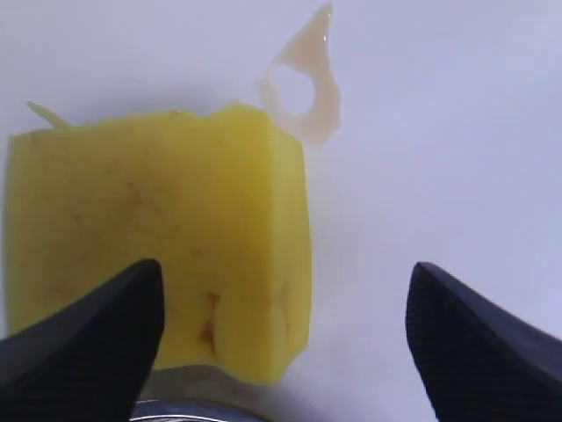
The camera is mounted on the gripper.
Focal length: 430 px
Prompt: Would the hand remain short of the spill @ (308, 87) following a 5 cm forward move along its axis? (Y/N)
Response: Y

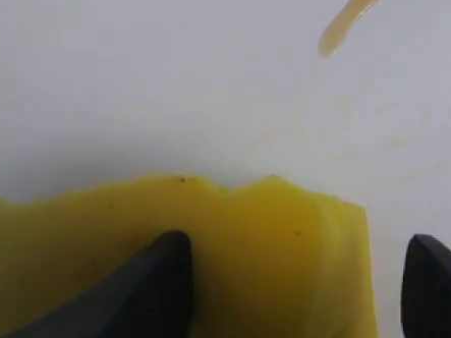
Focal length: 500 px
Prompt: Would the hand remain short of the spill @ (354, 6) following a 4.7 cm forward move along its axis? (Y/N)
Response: Y

